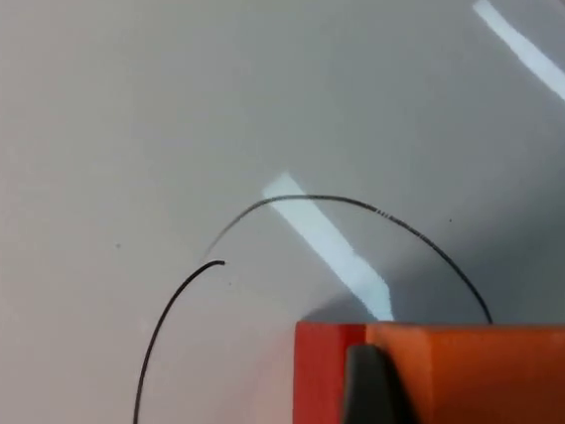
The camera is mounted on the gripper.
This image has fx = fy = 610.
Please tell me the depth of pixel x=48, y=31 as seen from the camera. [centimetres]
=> In this image, the depth of pixel x=48, y=31 is roughly 20.6 centimetres.
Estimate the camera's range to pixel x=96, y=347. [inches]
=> Looking through the camera, pixel x=96, y=347 is about 7.5 inches away.
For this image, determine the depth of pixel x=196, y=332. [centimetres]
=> Pixel x=196, y=332 has a depth from the camera of 19.7 centimetres.
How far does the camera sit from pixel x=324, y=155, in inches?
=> The camera sees pixel x=324, y=155 at a depth of 8.5 inches.
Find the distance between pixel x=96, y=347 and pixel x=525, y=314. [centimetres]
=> The straight-line distance between pixel x=96, y=347 and pixel x=525, y=314 is 14.9 centimetres.
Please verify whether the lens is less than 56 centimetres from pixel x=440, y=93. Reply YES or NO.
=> YES
